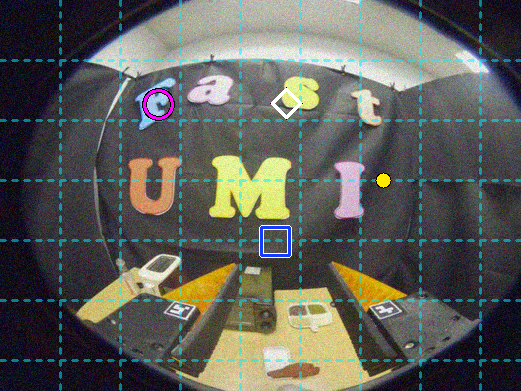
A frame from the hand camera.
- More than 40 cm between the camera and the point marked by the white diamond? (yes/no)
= Yes.
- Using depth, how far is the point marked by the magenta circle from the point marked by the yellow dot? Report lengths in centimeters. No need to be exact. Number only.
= 136
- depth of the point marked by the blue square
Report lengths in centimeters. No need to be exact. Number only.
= 75
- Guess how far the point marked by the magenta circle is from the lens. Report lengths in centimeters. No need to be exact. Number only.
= 75
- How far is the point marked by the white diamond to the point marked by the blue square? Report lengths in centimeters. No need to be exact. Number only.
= 76
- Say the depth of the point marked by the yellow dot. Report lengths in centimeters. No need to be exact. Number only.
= 74
